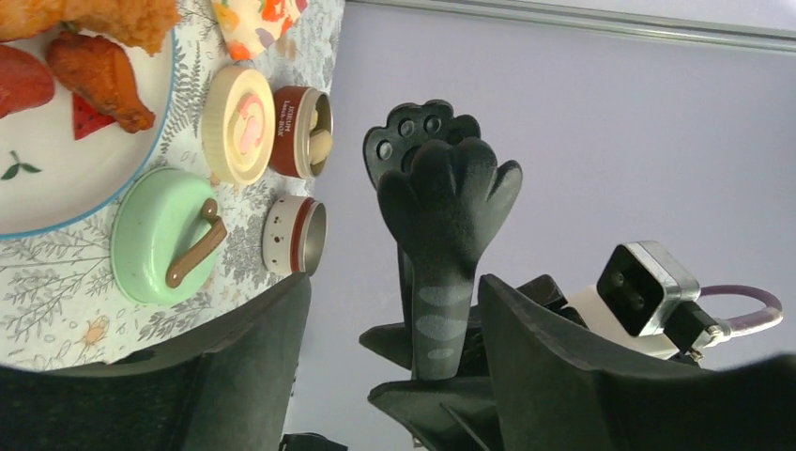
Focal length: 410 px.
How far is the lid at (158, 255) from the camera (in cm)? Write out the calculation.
Actual size ≈ 10.2 cm
Opposite edges: (140, 302), (191, 174)
Apparent size = √((191 − 140)² + (302 − 174)²) = 138 px
Distance = focal length × actual size / apparent size = 410 × 10.2 / 138 = 30.3 cm
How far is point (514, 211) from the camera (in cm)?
77.5
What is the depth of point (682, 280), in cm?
21.1
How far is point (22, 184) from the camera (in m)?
0.195
